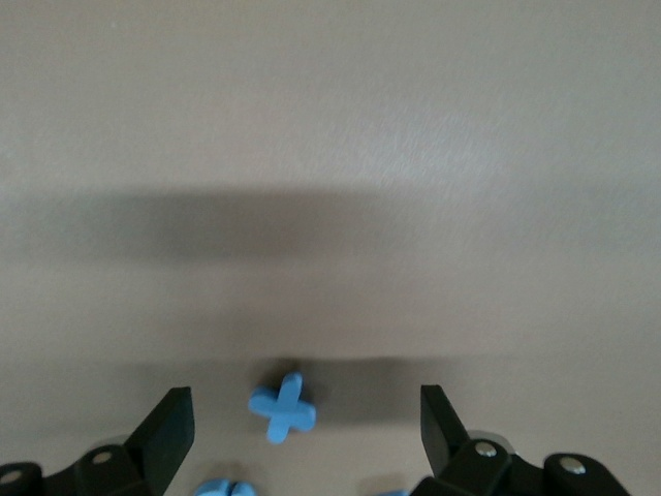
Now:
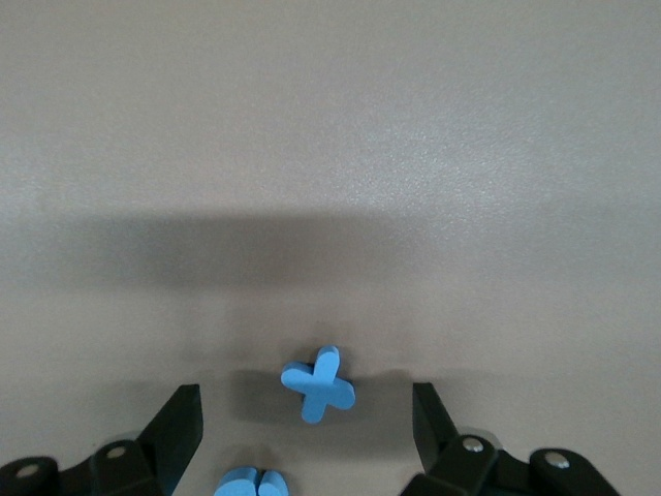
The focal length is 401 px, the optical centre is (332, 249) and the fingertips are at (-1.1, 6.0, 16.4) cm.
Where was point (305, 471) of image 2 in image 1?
[272, 482]
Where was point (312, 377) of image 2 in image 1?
[276, 403]
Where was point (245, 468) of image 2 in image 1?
[218, 480]
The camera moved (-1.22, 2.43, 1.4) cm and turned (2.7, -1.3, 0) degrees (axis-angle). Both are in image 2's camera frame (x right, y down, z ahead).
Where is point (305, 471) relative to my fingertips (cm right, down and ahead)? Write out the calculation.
Match in image 1: (272, 482)
Lens distortion: small
With the camera's turn undone = (272, 482) rotated by (-2.7, 1.3, 0) degrees = (280, 507)
Shift in y = 507 - 471 = 36 px
Pixels from centre = 507 - 249 = 258 px
Depth = (focal length * move down - pixels from centre * move ahead) / shift = (401 * 2.43 - 258 * 1.4) / 36 = (974.43 - 361.2) / 36 = 613.23 / 36 = 17.0 cm
Right of the camera = (x - centre x) * depth / focal length = (305 - 332) * 17.0 / 401 = -1.1 cm
Down from the camera = (y - centre y) * depth / focal length = (471 - 249) * 17.0 / 401 = 9.4 cm
From the fingertips = (right, down, depth) - fingertips = (-1.1, 9.4, 17.0) - (-1.1, 6.0, 16.4) = (0.0, 3.4, 0.6) cm
Between the fingers? no
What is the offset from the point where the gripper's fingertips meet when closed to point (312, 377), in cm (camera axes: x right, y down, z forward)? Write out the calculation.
Match in image 1: (276, 403)
Lens distortion: small
With the camera's turn undone = (276, 403) rotated by (-2.7, 1.3, 0) degrees = (284, 425)
Shift in y = 425 - 377 = 48 px
Pixels from centre = 425 - 249 = 176 px
Depth = (focal length * move down - pixels from centre * move ahead) / shift = (401 * 2.43 - 176 * 1.4) / 48 = (974.43 - 246.4) / 48 = 728.03 / 48 = 15.2 cm
Right of the camera = (x - centre x) * depth / focal length = (312 - 332) * 15.2 / 401 = -0.8 cm
Down from the camera = (y - centre y) * depth / focal length = (377 - 249) * 15.2 / 401 = 4.9 cm
From the fingertips = (right, down, depth) - fingertips = (-0.8, 4.9, 15.2) - (-1.1, 6.0, 16.4) = (0.3, -1.1, -1.2) cm
Between the fingers? maybe
